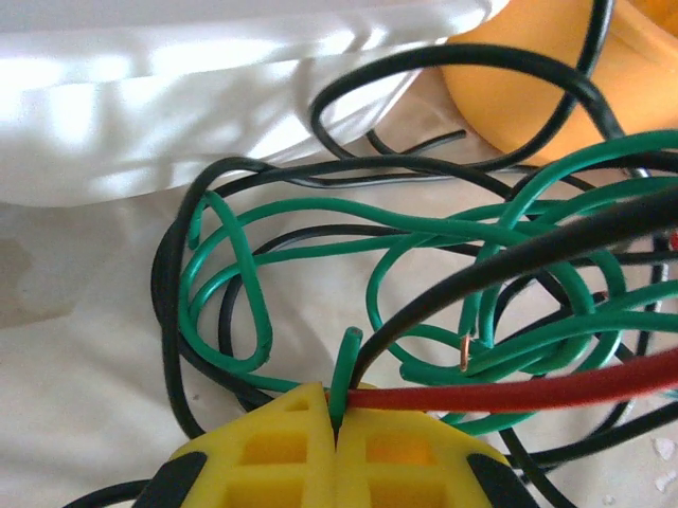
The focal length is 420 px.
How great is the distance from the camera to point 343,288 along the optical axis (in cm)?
12.4

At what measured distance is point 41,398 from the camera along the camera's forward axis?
0.306 feet

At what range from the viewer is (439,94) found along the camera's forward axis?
162 mm

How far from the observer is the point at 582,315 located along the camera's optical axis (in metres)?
0.068

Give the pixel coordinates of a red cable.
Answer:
(530, 395)

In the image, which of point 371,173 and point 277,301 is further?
point 371,173

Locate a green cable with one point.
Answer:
[345, 364]

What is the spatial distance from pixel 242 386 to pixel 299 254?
38 millimetres

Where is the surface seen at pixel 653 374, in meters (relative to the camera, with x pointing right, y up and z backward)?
(0.034, -0.012, -0.043)

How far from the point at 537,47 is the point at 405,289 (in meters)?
0.082

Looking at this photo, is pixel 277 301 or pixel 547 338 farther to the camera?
pixel 277 301

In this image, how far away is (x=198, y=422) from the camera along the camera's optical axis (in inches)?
3.97

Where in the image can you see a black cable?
[497, 266]

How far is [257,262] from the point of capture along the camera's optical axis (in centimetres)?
11.5

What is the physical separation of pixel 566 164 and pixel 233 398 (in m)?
0.090

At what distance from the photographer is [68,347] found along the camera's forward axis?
0.098 metres

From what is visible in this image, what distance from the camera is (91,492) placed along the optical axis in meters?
0.090

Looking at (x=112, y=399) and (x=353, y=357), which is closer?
(x=353, y=357)

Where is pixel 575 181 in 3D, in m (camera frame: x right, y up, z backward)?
(0.091, 0.028, -0.154)

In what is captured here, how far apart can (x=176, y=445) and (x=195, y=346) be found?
23mm
